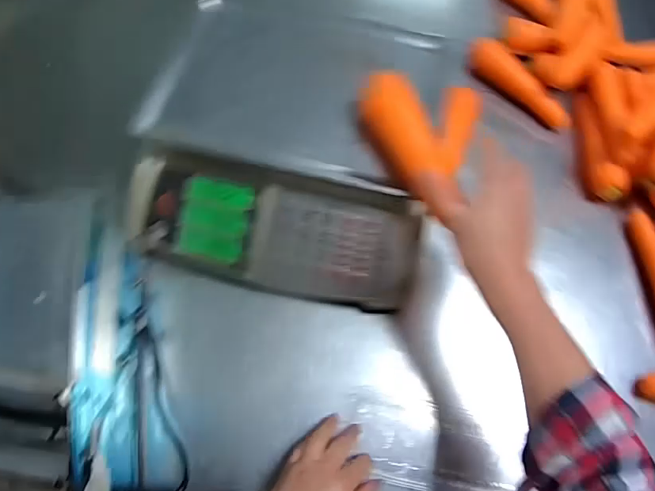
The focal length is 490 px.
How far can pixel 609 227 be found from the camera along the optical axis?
61.2 cm

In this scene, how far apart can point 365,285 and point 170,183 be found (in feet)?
0.802

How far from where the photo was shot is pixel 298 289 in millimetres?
537

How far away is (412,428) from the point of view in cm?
48.8

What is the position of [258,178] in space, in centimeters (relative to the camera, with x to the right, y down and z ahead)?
(-7.3, -7.0, 51.3)

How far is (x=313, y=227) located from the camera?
0.515m

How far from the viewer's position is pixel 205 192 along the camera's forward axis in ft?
1.713

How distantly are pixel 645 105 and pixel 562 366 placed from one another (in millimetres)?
489

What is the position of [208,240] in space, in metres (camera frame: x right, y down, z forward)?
(-0.132, -0.004, 0.534)

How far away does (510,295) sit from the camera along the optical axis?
37.1 cm

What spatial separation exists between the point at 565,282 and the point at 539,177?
6.25 inches

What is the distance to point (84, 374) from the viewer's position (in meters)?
0.358

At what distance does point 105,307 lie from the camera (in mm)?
420

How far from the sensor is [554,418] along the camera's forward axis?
316 mm

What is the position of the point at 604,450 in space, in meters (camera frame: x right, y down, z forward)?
(0.193, 0.148, 0.282)
